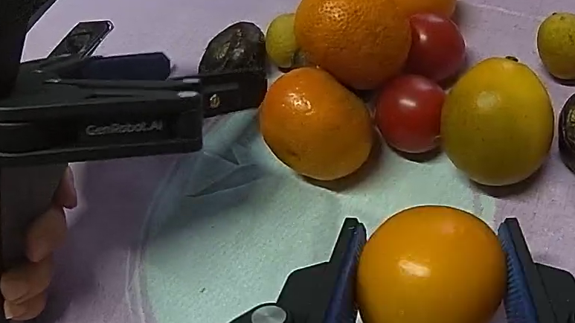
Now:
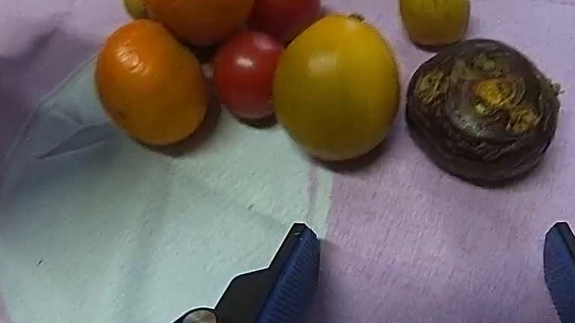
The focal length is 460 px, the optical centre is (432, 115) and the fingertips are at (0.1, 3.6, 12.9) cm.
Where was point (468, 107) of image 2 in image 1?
out of view
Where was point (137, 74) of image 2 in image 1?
[312, 117]
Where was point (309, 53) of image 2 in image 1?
[475, 93]
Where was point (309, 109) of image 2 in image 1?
[481, 142]
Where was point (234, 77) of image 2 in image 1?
[399, 117]
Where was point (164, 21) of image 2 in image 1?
[327, 68]
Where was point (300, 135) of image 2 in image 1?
[468, 166]
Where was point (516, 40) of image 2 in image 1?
out of view
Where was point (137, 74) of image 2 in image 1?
[311, 117]
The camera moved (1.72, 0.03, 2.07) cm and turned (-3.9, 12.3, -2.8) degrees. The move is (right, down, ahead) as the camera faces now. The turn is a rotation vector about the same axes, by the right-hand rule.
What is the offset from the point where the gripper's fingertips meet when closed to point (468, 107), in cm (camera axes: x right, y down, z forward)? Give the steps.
Match in image 1: out of view, so can't triangulate
Depth by eye: about 12.6 cm
Right of the camera = (x - centre x) * depth / focal length = (468 - 432) * 12.6 / 460 = 1.0 cm
Down from the camera = (y - centre y) * depth / focal length = (107 - 115) * 12.6 / 460 = -0.2 cm
From the fingertips = (right, down, depth) - fingertips = (1.0, -0.2, 12.6) - (0.1, 3.6, 12.9) = (0.9, -3.8, -0.3) cm
Between the fingers? no
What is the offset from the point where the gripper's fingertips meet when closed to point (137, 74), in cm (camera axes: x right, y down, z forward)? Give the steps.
Match in image 1: (312, 117)
Lens distortion: too large to triangulate
Depth by eye: about 12.0 cm
Right of the camera: about -9.1 cm
Down from the camera: about -1.3 cm
From the fingertips = (right, down, depth) - fingertips = (-9.1, -1.3, 12.0) - (0.1, 3.6, 12.9) = (-9.2, -4.9, -0.9) cm
Between the fingers? no
